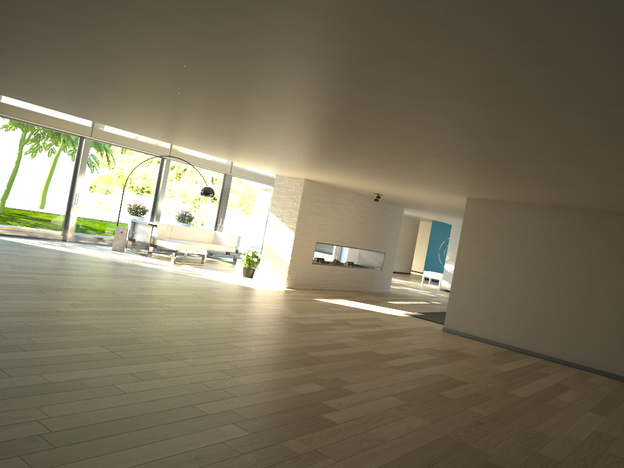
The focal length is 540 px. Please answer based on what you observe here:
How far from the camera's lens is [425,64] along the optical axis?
2.50 m

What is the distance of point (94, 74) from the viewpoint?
13.2 ft

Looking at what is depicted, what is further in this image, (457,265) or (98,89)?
(457,265)

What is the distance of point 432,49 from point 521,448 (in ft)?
8.26

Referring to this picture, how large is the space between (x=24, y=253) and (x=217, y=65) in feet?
20.1

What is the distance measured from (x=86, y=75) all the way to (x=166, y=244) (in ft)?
21.5

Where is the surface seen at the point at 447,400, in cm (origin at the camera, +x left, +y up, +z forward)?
(-104, -133, 416)

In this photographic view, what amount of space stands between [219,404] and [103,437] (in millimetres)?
814

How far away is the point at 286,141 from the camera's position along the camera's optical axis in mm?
5557

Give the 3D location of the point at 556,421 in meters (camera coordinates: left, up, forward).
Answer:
(-1.86, -1.48, 4.10)

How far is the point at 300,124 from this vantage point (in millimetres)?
4496

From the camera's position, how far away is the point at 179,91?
13.4 feet

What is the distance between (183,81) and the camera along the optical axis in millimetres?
3736

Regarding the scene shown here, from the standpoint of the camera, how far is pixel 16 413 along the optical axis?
101 inches

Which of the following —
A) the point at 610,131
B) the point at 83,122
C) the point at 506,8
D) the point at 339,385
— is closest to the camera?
the point at 506,8

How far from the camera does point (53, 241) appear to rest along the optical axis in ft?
33.5

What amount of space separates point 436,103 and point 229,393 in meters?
2.17

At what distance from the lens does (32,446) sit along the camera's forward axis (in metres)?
2.27

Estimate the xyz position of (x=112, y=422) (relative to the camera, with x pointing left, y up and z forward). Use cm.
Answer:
(98, -96, 266)

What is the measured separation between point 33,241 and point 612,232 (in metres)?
9.22

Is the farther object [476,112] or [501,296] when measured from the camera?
[501,296]

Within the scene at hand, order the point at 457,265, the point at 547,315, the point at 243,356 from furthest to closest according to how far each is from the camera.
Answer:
the point at 457,265 → the point at 547,315 → the point at 243,356

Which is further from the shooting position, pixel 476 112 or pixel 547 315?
pixel 547 315
